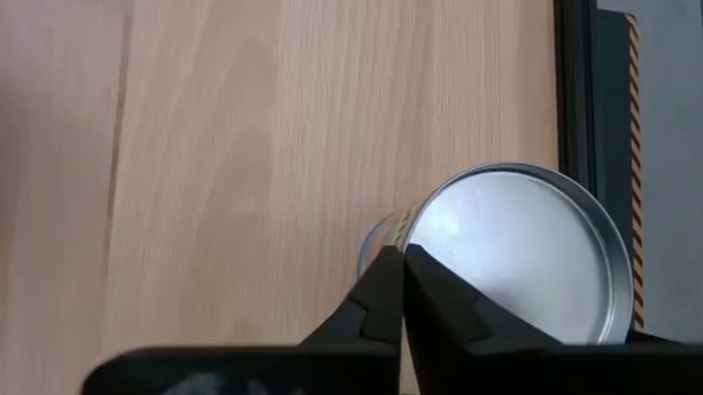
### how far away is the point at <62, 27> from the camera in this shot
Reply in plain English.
Around 23.1 centimetres.

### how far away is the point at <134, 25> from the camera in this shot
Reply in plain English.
Around 19.4 centimetres.

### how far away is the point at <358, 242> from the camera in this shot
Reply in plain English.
Around 19.6 centimetres.

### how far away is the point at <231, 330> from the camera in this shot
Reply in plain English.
Around 18.3 centimetres.

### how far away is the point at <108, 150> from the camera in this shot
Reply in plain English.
Around 22.7 centimetres.

